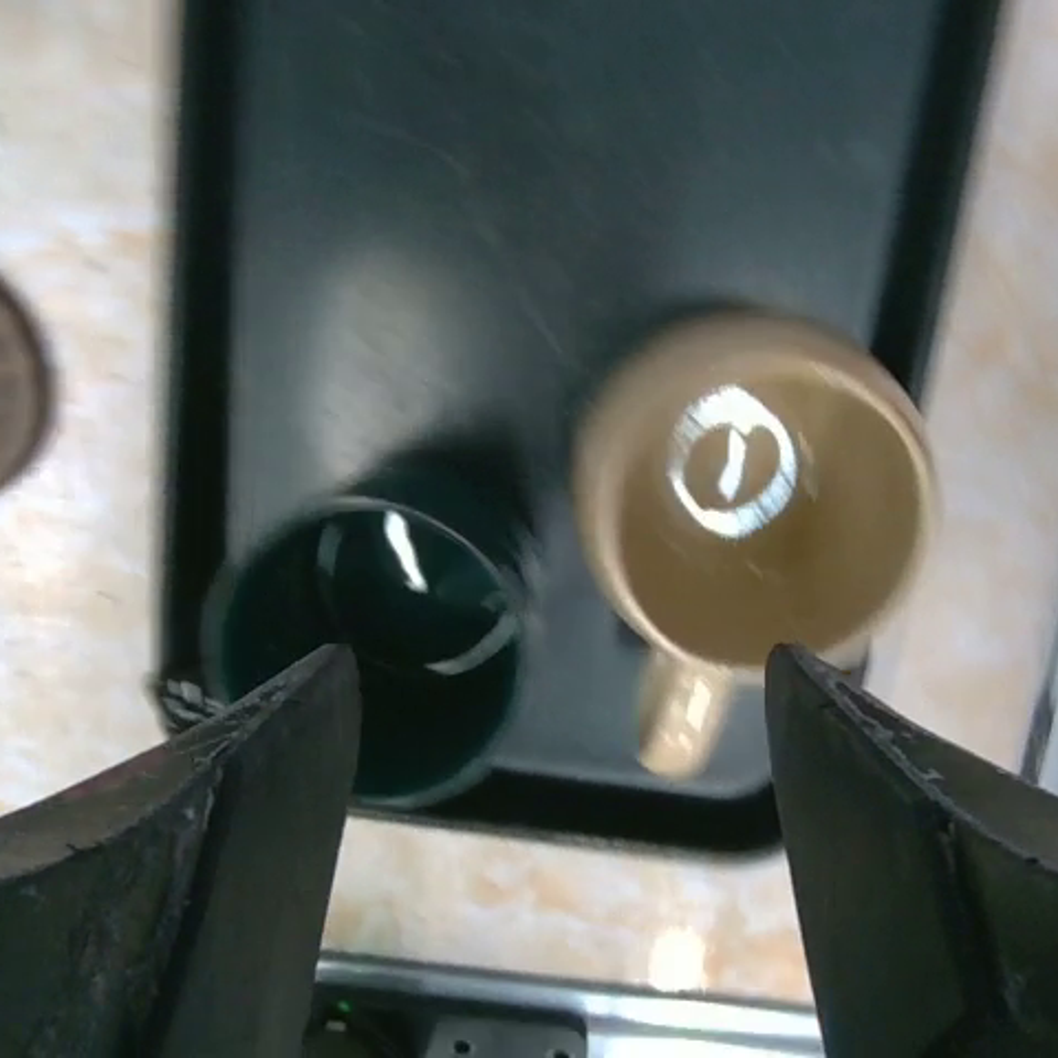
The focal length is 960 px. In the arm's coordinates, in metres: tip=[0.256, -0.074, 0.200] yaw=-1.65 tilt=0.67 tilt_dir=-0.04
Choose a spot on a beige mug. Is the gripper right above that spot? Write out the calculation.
Beige mug: at (752, 457)
Going straight down, the gripper lands at: (580, 538)
Offset right in the picture ≈ 0.054 m
Offset up in the picture ≈ 0.014 m
Picture right, in the arm's axes = (cos(yaw), sin(yaw)) = (cos(-1.65), sin(-1.65)) = (-0.079, -0.997)
Picture up, in the arm's axes = (-sin(yaw), cos(yaw)) = (0.997, -0.079)
Move = offset right * picture right + offset up * picture up = 0.054 * (-0.079, -0.997) + 0.014 * (0.997, -0.079) = (0.010, -0.055) m
Goal = tip + move = (0.256, -0.074) + (0.010, -0.055) = (0.266, -0.129) m
Length of the move = sqrt(0.010^2 + (-0.055)^2) = 0.056 m
Lined up (within 0.02 m)? 0.056 >= 0.02, so no
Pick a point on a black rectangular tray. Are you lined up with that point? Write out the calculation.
Black rectangular tray: at (492, 181)
Going straight down, the gripper lands at: (580, 538)
Offset right in the picture ≈ -0.031 m
Offset up in the picture ≈ 0.101 m
Picture right, in the arm's axes = (cos(yaw), sin(yaw)) = (cos(-1.65), sin(-1.65)) = (-0.079, -0.997)
Picture up, in the arm's axes = (-sin(yaw), cos(yaw)) = (0.997, -0.079)
Move = offset right * picture right + offset up * picture up = -0.031 * (-0.079, -0.997) + 0.101 * (0.997, -0.079) = (0.103, 0.023) m
Goal = tip + move = (0.256, -0.074) + (0.103, 0.023) = (0.359, -0.051) m
Length of the move = sqrt(0.103^2 + 0.023^2) = 0.106 m
Lined up (within 0.02 m)? 0.106 >= 0.02, so no
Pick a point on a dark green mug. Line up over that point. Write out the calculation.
Dark green mug: at (389, 574)
Going straight down, the gripper lands at: (580, 538)
Offset right in the picture ≈ -0.069 m
Offset up in the picture ≈ -0.031 m
Picture right, in the arm's axes = (cos(yaw), sin(yaw)) = (cos(-1.65), sin(-1.65)) = (-0.079, -0.997)
Picture up, in the arm's axes = (-sin(yaw), cos(yaw)) = (0.997, -0.079)
Move = offset right * picture right + offset up * picture up = -0.069 * (-0.079, -0.997) + (-0.031) * (0.997, -0.079) = (-0.025, 0.071) m
Goal = tip + move = (0.256, -0.074) + (-0.025, 0.071) = (0.231, -0.003) m
Length of the move = sqrt((-0.025)^2 + 0.071^2) = 0.075 m
Lined up already (within 0.02 m)? 0.075 >= 0.02, so no
